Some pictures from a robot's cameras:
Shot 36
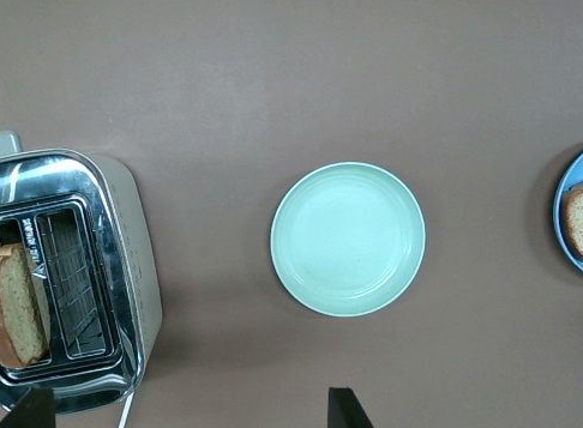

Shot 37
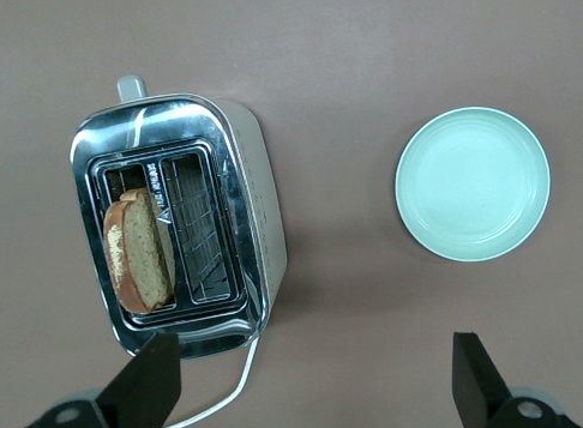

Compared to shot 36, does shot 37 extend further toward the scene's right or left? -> left
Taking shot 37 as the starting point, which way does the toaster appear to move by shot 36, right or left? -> left
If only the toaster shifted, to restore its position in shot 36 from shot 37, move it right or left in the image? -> left
